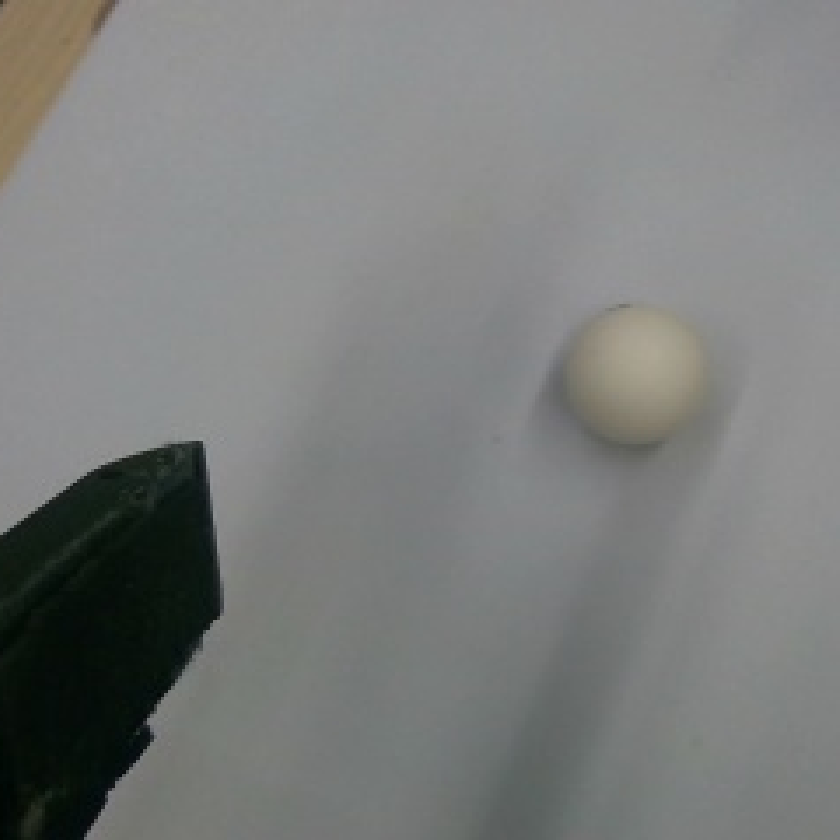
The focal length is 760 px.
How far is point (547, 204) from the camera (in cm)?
27.1
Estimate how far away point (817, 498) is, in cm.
22.3
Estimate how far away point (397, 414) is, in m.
0.256
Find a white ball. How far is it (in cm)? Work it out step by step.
Position in the image: (638, 358)
Edge pixels: (565, 374), (705, 374)
Apparent span = 705 − 565 = 140 px
Physical span ≈ 3.9 cm
Distance = focal length × physical span / apparent span = 760 × 3.9 / 140 = 21.2 cm
